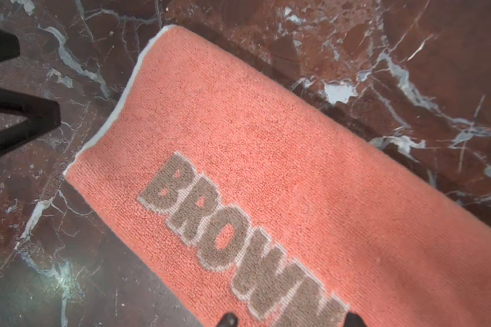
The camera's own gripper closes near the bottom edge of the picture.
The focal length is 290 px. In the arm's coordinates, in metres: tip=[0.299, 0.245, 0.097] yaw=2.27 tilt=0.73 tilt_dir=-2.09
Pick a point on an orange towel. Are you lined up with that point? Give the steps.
Orange towel: pixel (284, 228)
Where the gripper would land if lowered vertically: (324, 280)
Offset right in the picture ≈ -0.023 m
Offset up in the picture ≈ 0.029 m
Picture right, in the arm's axes = (cos(yaw), sin(yaw)) = (cos(2.27), sin(2.27)) = (-0.644, 0.765)
Picture up, in the arm's axes = (-sin(yaw), cos(yaw)) = (-0.765, -0.644)
Move = offset right × picture right + offset up × picture up = -0.023 × (-0.644, 0.765) + 0.029 × (-0.765, -0.644) = (-0.007, -0.036) m
Target = tip + move = (0.299, 0.245) + (-0.007, -0.036) = (0.292, 0.209) m
Length of the move = √((-0.007)² + (-0.036)²) = 0.037 m
Lined up (within 0.02 m)? 0.037 ≥ 0.02, so no
